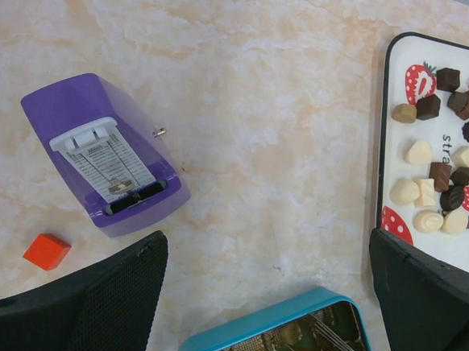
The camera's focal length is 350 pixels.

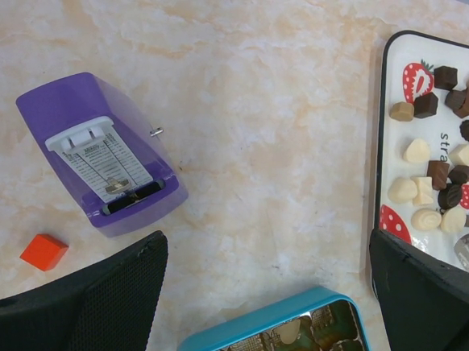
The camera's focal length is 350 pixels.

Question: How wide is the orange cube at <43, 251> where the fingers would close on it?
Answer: 1.2 inches

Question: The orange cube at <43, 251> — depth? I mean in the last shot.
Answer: 12.3 inches

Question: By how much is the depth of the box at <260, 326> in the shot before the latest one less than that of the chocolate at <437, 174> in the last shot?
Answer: 4.1 inches

